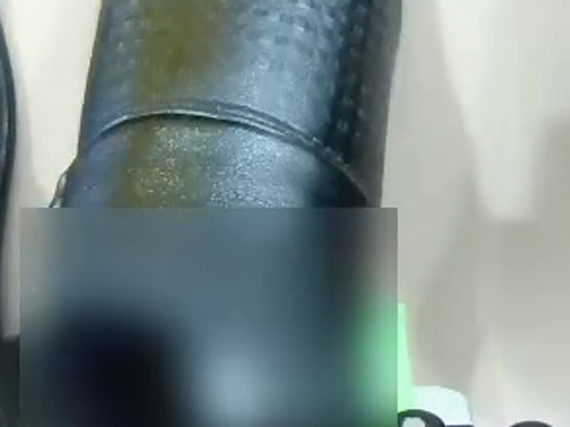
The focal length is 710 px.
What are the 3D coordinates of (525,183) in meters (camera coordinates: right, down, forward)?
(0.070, -0.008, 0.200)

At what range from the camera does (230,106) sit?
0.14m

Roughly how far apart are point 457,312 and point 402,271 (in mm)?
21

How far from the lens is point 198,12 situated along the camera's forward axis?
14.8 cm

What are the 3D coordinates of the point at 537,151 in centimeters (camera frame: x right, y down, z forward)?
(7.3, -1.7, 19.7)

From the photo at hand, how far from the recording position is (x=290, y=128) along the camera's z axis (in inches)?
5.57

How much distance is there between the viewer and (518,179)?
0.656 feet

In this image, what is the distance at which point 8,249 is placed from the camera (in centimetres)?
25.1

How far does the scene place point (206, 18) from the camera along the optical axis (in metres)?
0.15

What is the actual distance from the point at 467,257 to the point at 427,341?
0.098ft

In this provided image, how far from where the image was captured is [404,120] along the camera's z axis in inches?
8.11

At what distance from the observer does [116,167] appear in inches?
5.53

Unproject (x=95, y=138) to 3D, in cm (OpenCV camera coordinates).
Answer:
(-4.1, -1.6, 15.1)

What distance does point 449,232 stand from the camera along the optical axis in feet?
0.69

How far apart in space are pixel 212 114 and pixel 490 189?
9.8 centimetres
